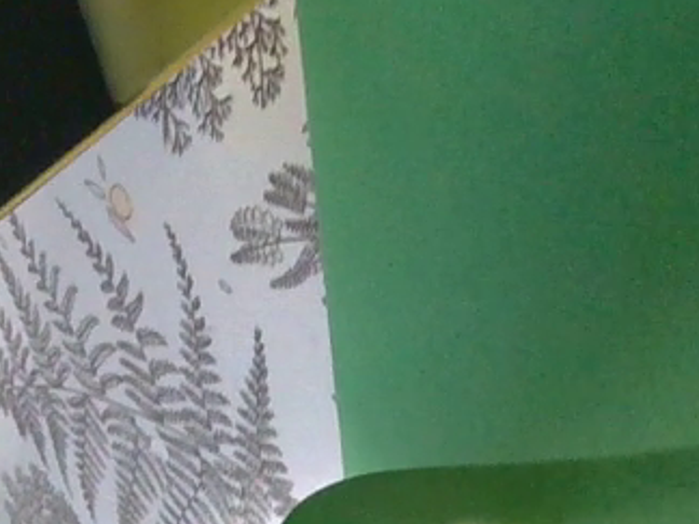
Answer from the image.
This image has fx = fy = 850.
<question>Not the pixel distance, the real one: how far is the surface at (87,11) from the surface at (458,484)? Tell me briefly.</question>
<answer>Roughly 3.3 inches in a straight line.</answer>
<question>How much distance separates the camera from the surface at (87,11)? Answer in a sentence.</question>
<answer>It's about 2.9 inches away.</answer>
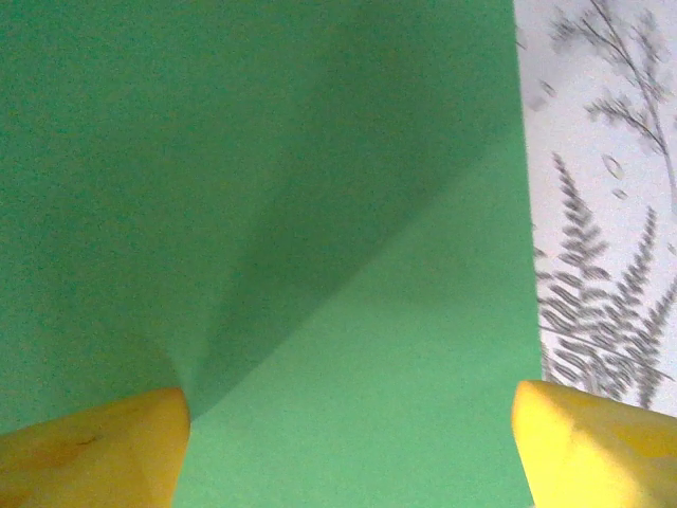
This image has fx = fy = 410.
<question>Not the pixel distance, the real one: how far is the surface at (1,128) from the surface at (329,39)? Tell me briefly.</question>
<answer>Roughly 2.8 inches in a straight line.</answer>
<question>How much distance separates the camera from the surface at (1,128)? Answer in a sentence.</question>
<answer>It's about 3.2 inches away.</answer>
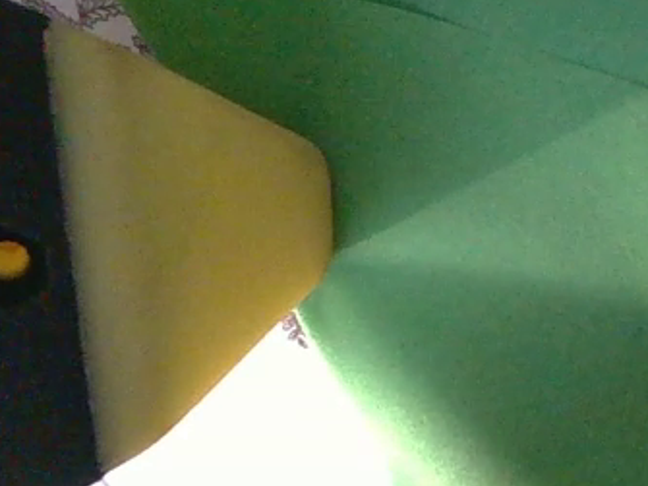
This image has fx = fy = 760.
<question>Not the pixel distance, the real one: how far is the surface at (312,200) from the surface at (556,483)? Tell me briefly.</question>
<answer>Roughly 1.6 inches in a straight line.</answer>
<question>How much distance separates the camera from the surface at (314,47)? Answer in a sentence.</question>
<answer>It's about 3.5 inches away.</answer>
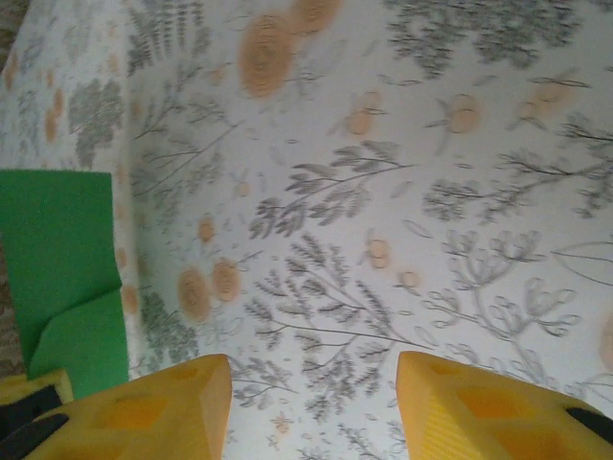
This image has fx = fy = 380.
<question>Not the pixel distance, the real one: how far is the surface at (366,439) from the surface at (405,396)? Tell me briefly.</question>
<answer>Roughly 4.8 inches in a straight line.</answer>
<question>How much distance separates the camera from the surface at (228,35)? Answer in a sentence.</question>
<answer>It's about 9.0 inches away.</answer>
